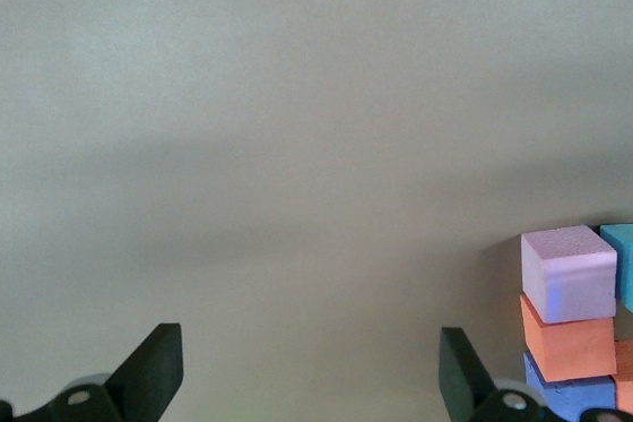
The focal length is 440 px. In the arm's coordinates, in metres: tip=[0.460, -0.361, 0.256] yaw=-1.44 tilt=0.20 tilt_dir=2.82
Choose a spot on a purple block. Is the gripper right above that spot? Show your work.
Purple block: pixel (568, 263)
Spot straight below the gripper: (351, 176)
Offset right in the image ~ 0.185 m
Offset up in the image ~ -0.061 m
Image right, in the arm's axes = (cos(yaw), sin(yaw)) = (cos(-1.44), sin(-1.44)) = (0.130, -0.991)
Image up, in the arm's axes = (-sin(yaw), cos(yaw)) = (0.991, 0.130)
Move = offset right * image right + offset up * image up = 0.185 * (0.130, -0.991) + (-0.061) * (0.991, 0.130) = (-0.036, -0.191) m
Goal = tip + move = (0.460, -0.361) + (-0.036, -0.191) = (0.424, -0.552) m
Distance to move = sqrt((-0.036)**2 + (-0.191)**2) = 0.194 m
Lined up (within 0.02 m)? 0.194 >= 0.02, so no
